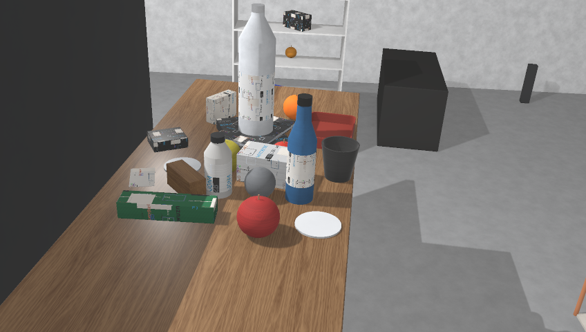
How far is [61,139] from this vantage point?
137.9 centimetres

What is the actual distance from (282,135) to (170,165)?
337 millimetres

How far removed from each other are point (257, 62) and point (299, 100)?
26.3 cm

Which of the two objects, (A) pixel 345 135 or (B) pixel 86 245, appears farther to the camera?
(A) pixel 345 135

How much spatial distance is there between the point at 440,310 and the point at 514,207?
92.6 cm

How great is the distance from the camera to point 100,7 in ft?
4.977

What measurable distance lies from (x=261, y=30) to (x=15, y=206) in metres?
0.655

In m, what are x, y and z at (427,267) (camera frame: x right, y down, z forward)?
(0.540, 0.407, 2.333)

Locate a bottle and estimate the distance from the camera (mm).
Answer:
[218,167], 1193 mm

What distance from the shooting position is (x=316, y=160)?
1412mm

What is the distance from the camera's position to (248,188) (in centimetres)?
120.8

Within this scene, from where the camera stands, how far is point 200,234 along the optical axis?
1105mm

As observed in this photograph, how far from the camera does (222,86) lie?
1.842m

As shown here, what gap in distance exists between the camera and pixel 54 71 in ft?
4.329

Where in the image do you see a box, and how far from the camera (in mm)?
(167,207), 1126 mm

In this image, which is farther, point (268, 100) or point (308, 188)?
point (268, 100)

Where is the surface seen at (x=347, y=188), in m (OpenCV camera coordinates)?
(0.122, 0.050, 1.293)

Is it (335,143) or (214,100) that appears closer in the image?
(335,143)

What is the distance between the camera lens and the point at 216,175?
120.1cm
